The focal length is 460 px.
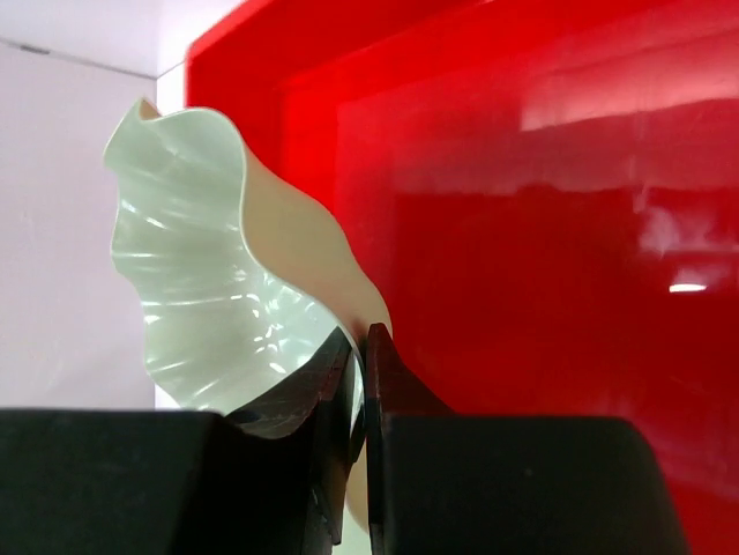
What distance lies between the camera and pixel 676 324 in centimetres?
17.7

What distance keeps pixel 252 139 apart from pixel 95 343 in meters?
0.49

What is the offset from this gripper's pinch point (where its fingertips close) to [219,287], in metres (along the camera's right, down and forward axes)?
(-0.067, -0.013, 0.058)

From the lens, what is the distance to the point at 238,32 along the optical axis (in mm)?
309

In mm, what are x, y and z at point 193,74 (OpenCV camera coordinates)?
(-151, -162, 364)

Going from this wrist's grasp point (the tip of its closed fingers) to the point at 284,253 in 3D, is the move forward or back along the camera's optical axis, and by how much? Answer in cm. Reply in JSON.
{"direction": "back", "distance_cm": 2.3}

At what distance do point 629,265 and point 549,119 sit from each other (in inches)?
3.09

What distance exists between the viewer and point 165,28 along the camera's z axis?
1.589 ft

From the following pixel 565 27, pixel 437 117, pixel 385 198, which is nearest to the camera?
pixel 565 27

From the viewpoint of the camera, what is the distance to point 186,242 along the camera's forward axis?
19.8cm

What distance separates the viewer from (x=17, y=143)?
59.8cm

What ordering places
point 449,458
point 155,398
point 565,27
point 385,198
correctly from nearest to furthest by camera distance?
point 449,458 < point 565,27 < point 385,198 < point 155,398

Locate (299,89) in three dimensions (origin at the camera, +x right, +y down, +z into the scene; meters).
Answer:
(-0.067, -0.155, 0.379)

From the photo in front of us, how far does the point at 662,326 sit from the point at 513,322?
6.9cm

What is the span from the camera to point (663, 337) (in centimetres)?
18.1

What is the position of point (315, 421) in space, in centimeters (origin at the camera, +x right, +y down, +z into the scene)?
(-1.0, 2.3, 7.1)

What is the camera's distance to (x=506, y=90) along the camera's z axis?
23.3cm

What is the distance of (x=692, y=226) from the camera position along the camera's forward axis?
173mm

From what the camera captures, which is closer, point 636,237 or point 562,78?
point 636,237

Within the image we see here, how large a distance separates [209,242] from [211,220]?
0.036 feet

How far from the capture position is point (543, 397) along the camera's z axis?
0.727ft

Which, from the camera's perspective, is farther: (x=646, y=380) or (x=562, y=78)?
(x=562, y=78)

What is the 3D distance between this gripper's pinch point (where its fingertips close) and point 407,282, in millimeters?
145

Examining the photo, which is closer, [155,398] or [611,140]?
[611,140]

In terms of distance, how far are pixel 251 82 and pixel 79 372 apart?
55.6cm

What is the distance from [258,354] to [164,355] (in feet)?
0.14

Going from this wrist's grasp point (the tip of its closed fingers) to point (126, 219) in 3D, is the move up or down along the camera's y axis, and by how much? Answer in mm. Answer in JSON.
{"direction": "up", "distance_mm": 43}
